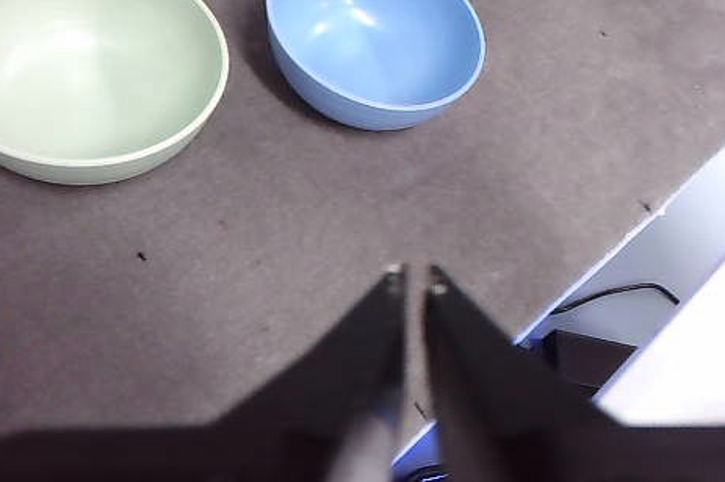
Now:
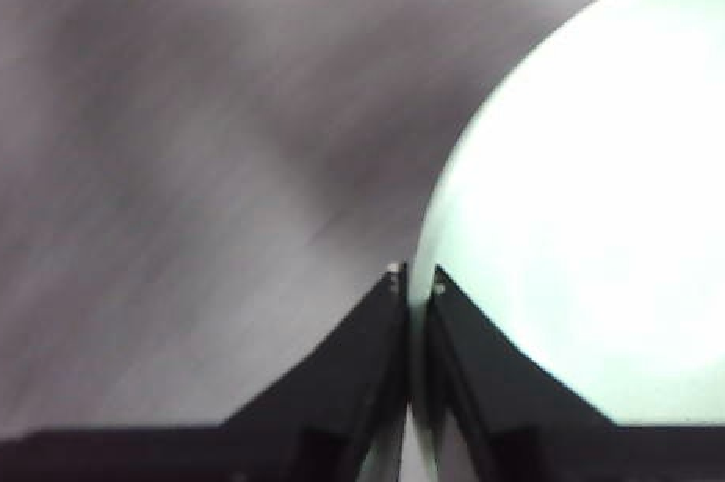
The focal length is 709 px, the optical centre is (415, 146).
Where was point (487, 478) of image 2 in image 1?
on the gripper
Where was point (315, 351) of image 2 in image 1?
on the gripper
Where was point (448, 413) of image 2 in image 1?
on the gripper
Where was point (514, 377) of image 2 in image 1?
on the gripper
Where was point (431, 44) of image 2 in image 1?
out of view
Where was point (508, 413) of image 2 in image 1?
on the gripper
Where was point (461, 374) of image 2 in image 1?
on the gripper
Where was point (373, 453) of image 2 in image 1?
on the gripper
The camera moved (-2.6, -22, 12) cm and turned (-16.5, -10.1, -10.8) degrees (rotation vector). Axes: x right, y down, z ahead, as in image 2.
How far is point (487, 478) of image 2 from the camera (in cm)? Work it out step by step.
In image 1: it moves with the camera, so can't triangulate
Estimated depth ≈ 7.5 cm
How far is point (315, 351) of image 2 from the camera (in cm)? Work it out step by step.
In image 1: it moves with the camera, so can't triangulate
Estimated depth ≈ 9.7 cm
